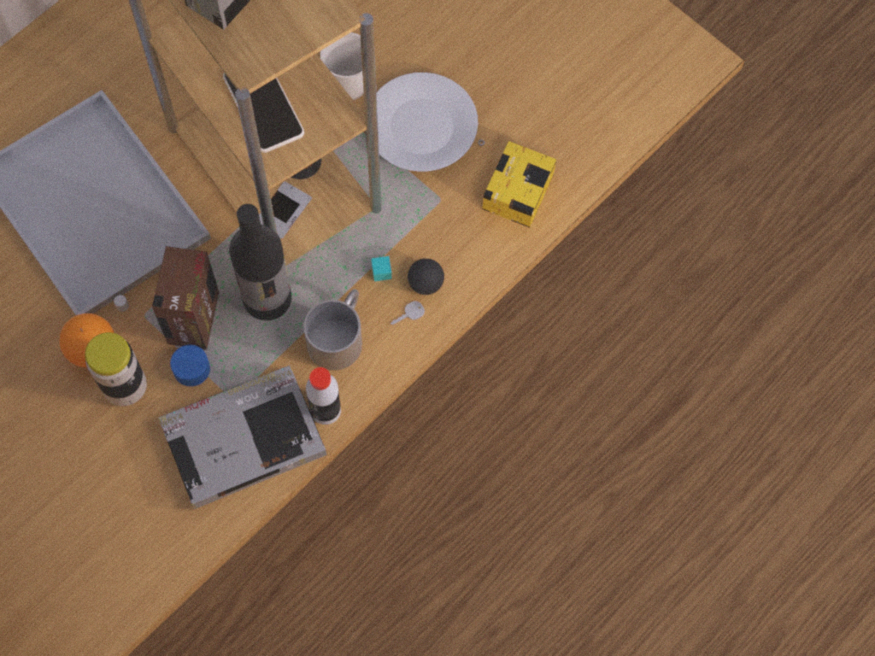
Compute the norm of the vector from the cylinder located at x=190, y=366 to the spot at x=112, y=12. In feet, please.
Answer:
Somewhere around 2.2 feet.
How far is the tray located at x=93, y=204 from me, looking through this camera? In feet, please.
Answer:
It's about 7.9 feet away.
Give me the depth of the jar located at x=115, y=369. In feet, please.
Answer:
Its depth is about 7.1 feet.
How far away does the cylinder located at x=190, y=366 sit from the point where this was shot? In feet, please.
Answer:
It's roughly 7.5 feet from the lens.
